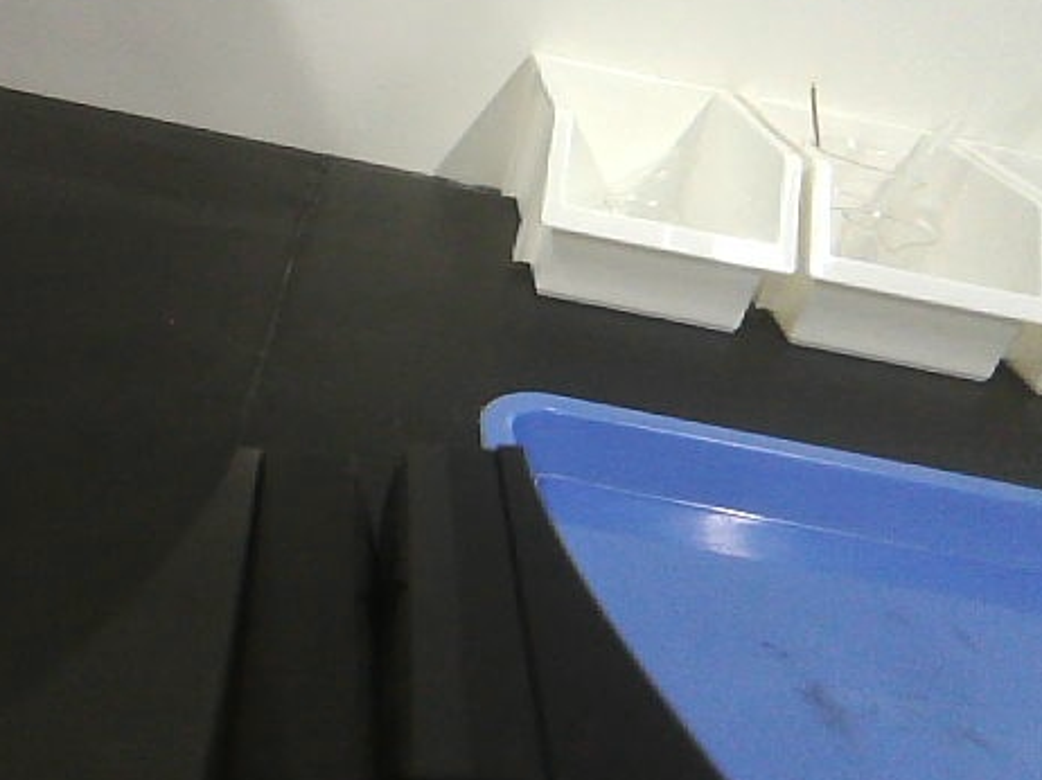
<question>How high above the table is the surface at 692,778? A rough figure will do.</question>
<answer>21 cm.</answer>
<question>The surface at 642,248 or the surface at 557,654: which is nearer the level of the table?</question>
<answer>The surface at 642,248.</answer>
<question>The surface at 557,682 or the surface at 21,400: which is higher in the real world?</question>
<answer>The surface at 557,682.</answer>
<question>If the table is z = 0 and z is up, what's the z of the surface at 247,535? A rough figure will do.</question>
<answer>20 cm.</answer>
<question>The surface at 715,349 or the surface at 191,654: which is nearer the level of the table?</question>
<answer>The surface at 715,349.</answer>
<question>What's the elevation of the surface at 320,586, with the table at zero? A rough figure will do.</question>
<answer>20 cm.</answer>
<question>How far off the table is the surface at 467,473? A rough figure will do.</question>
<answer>21 cm.</answer>
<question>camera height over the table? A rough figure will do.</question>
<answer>27 cm.</answer>
